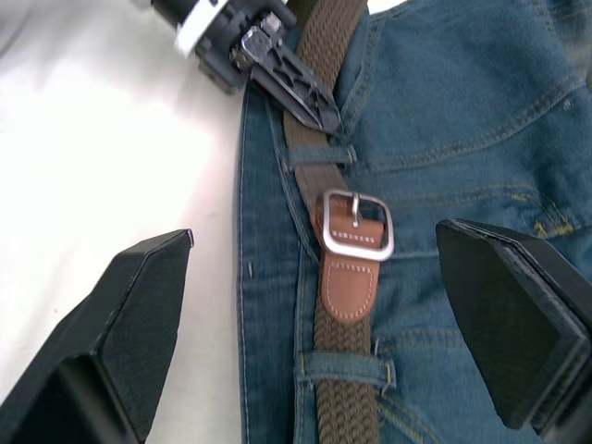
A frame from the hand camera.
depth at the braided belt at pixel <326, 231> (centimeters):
16.6
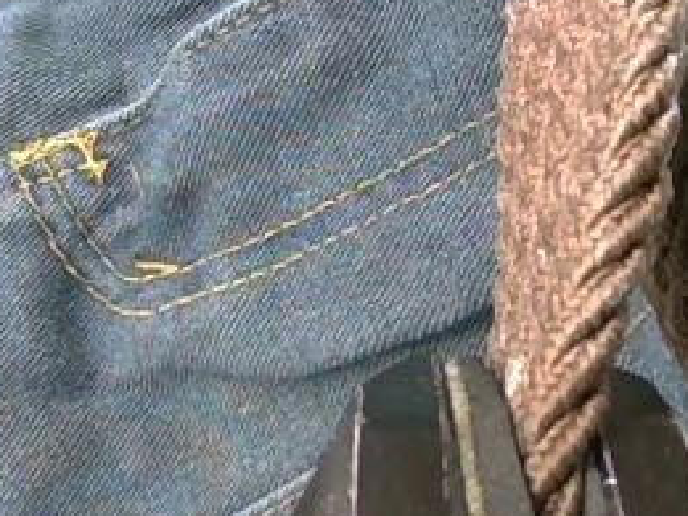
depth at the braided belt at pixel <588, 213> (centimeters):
7.2
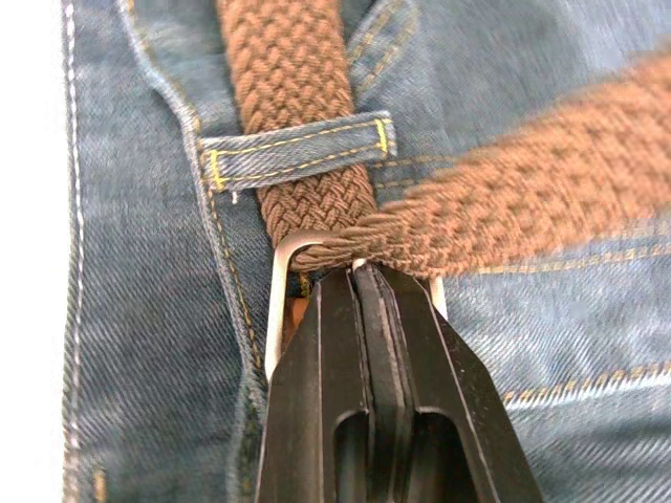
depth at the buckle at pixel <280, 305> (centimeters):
9.4
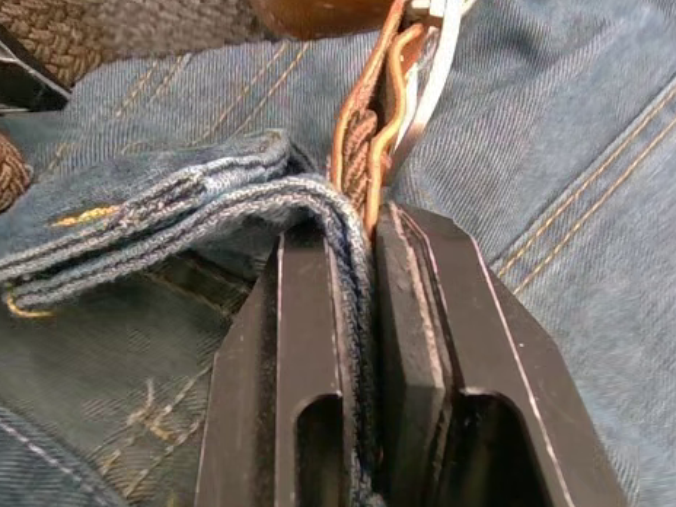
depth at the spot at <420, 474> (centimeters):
6.5
